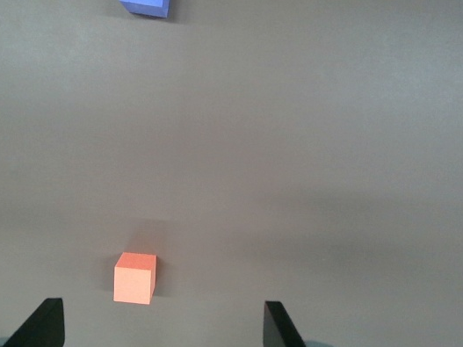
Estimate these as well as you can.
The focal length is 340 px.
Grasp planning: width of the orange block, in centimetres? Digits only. 6.6
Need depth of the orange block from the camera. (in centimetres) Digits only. 55.2
